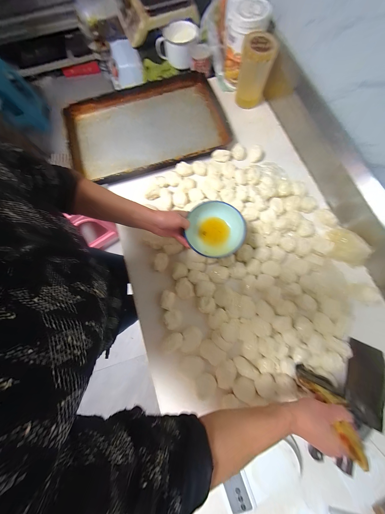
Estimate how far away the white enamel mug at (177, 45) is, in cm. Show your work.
Opposite edges: (180, 20), (180, 70)
Physical size ≈ 22.0 cm
Size in the image = 70 - 20 = 50 px
Focal length ≈ 160 px
Depth = focal length * physical size / size in the image = 160 * 22.0 / 50 = 70.4 cm
